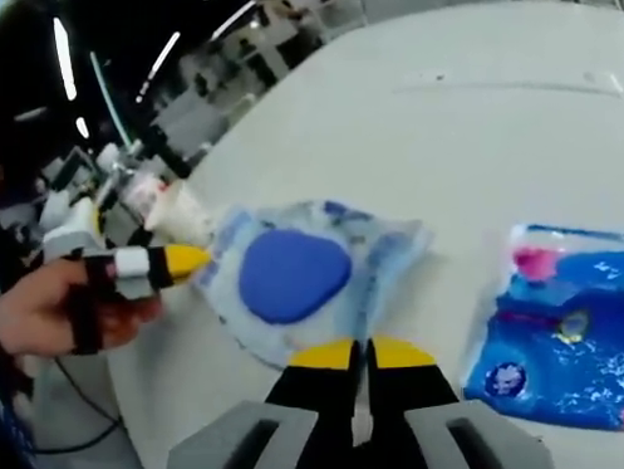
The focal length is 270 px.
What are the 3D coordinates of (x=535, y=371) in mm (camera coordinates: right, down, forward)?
(95, 64, 75)

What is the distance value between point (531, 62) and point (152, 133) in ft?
2.548

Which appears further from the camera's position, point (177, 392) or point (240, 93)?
point (240, 93)

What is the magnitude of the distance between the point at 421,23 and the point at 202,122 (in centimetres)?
153.6

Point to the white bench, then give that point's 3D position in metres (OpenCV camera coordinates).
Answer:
(492, 138), at (0.145, -0.078, 0.170)

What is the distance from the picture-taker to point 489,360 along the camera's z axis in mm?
91

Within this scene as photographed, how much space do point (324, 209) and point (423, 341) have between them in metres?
0.125

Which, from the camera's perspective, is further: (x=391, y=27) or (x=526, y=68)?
(x=391, y=27)

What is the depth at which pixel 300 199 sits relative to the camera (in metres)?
0.261

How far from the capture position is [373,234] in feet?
0.553

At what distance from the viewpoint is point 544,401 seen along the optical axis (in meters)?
0.064

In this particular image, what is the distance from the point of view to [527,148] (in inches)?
5.73

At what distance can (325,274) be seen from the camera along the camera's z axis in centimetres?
17.3

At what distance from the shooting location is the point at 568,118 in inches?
5.15

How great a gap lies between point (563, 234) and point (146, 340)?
17.06 inches

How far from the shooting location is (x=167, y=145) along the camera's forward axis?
61.4 cm

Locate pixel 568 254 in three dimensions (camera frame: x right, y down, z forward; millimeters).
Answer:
(139, 14, 95)

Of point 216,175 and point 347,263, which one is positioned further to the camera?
point 216,175
